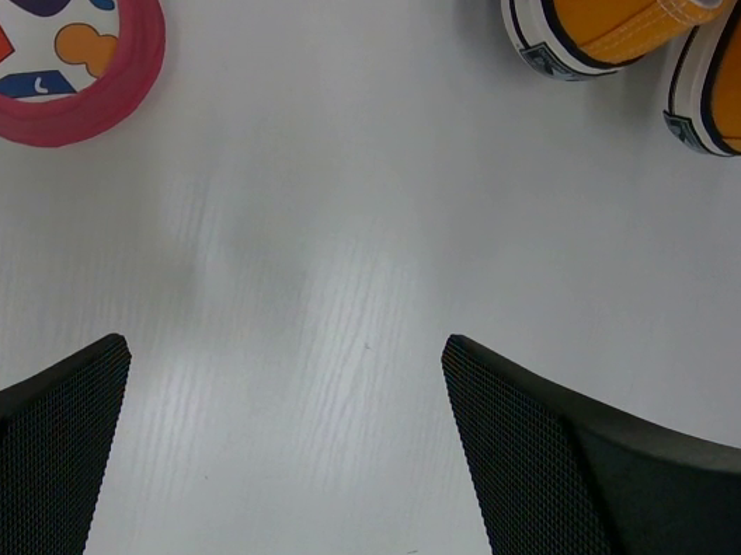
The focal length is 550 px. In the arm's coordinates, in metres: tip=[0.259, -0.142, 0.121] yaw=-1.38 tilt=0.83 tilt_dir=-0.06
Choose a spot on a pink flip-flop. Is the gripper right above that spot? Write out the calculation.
Pink flip-flop: at (45, 31)
Spot straight below the gripper: (224, 306)
Gap right in the picture ~ -0.068 m
Gap up in the picture ~ 0.103 m
Picture right, in the arm's axes = (cos(yaw), sin(yaw)) = (cos(-1.38), sin(-1.38)) = (0.190, -0.982)
Picture up, in the arm's axes = (-sin(yaw), cos(yaw)) = (0.982, 0.190)
Move = gap right * picture right + gap up * picture up = -0.068 * (0.190, -0.982) + 0.103 * (0.982, 0.190) = (0.088, 0.086) m
New position = tip + move = (0.259, -0.142) + (0.088, 0.086) = (0.347, -0.056) m
Distance to move = sqrt(0.088**2 + 0.086**2) = 0.123 m
Lined up (within 0.02 m)? 0.123 >= 0.02, so no
